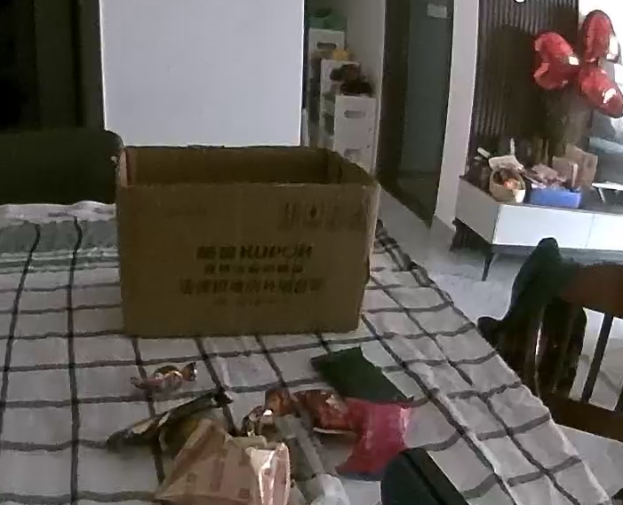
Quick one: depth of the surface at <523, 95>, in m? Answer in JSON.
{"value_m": 2.62}
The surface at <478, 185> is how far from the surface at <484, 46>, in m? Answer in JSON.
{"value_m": 0.69}
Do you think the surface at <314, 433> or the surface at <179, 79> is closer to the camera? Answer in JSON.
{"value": "surface at <314, 433>"}
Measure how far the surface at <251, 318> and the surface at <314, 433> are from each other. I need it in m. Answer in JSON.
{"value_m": 0.15}
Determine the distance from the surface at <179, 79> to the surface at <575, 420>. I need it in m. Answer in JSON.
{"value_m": 1.33}
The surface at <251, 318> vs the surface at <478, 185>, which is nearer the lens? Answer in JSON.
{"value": "surface at <251, 318>"}
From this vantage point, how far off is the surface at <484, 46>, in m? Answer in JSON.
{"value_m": 2.48}
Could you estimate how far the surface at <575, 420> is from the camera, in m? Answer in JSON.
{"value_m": 0.64}
